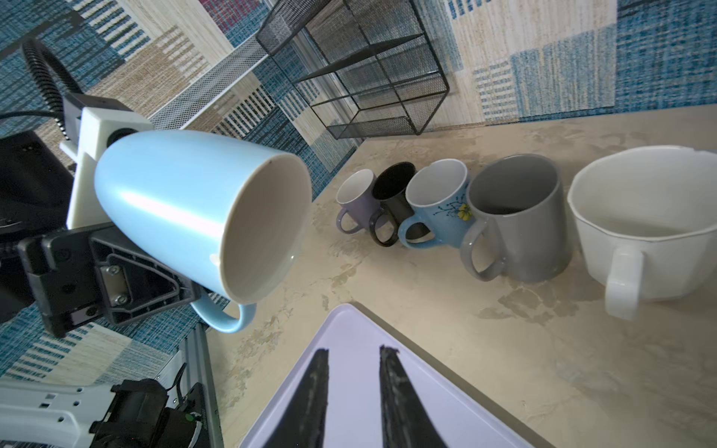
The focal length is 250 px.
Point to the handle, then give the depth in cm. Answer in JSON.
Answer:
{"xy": [229, 322], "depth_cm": 16.7}

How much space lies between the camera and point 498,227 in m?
0.241

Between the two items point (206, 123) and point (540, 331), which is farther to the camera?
point (206, 123)

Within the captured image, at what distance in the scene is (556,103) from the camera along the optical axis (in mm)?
428

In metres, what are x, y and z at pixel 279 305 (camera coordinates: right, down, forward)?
(-0.161, 0.170, 0.543)

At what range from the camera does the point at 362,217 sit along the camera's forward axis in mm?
485

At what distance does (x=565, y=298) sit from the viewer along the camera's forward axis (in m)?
0.262

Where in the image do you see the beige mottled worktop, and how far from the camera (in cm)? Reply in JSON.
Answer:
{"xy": [388, 279], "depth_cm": 41.3}

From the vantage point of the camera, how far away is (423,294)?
1.178ft

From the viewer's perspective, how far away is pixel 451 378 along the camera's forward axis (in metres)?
0.277

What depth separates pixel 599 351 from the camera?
0.224m

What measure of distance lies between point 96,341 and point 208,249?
77.8cm

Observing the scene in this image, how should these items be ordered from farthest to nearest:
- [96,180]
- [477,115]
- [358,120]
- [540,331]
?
1. [358,120]
2. [477,115]
3. [540,331]
4. [96,180]

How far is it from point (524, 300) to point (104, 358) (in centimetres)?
89.4

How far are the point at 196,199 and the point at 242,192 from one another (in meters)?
0.022

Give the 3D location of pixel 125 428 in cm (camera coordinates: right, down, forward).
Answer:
(-31.7, 27.0, 34.9)

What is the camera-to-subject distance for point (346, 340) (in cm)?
38.3

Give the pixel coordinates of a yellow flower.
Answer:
(465, 213)

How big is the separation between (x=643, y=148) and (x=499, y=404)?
0.238m

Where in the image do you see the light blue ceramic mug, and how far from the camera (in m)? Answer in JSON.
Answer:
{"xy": [167, 201], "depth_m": 0.118}

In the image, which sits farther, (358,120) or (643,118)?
(358,120)
